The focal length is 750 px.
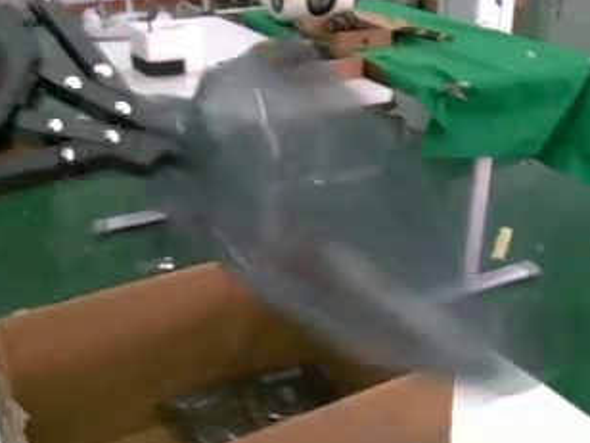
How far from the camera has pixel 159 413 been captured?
0.752 metres

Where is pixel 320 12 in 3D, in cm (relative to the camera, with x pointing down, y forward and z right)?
(-66.0, 236.9, 8.2)

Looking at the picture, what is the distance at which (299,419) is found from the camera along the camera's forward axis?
1.691 ft

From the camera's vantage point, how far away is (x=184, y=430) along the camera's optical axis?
72.5 centimetres

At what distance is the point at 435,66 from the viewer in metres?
1.950

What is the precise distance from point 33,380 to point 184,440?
156 mm

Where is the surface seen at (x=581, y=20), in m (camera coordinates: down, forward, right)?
(-1.671, 6.176, 2.381)

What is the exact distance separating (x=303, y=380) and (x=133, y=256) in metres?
1.928

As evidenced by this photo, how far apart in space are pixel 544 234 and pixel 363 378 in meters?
2.132

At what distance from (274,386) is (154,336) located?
0.135m

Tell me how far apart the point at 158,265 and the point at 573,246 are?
143.2 centimetres

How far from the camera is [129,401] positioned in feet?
2.395

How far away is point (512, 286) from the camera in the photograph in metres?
2.364

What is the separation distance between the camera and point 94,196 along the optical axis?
3076mm

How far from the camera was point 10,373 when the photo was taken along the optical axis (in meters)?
0.661

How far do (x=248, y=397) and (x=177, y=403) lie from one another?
0.070 metres

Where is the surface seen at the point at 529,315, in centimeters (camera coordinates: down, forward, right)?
(27.8, 221.2, 69.4)

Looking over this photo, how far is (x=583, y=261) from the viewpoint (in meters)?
2.495
